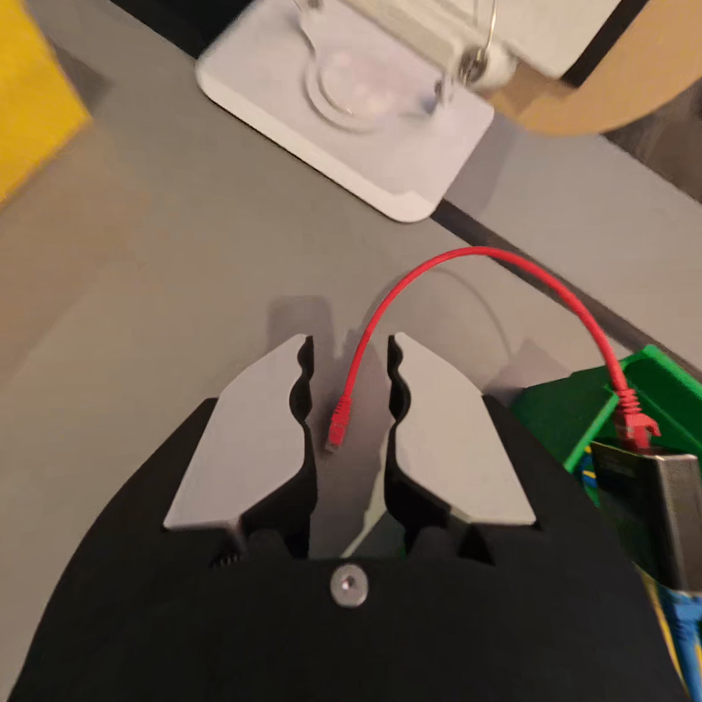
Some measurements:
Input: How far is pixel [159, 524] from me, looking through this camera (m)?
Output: 0.06
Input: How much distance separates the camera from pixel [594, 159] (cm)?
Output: 31
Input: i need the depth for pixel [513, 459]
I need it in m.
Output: 0.07
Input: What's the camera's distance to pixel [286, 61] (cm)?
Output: 29
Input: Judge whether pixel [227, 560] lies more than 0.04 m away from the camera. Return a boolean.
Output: true
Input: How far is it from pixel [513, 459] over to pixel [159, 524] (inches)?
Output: 3
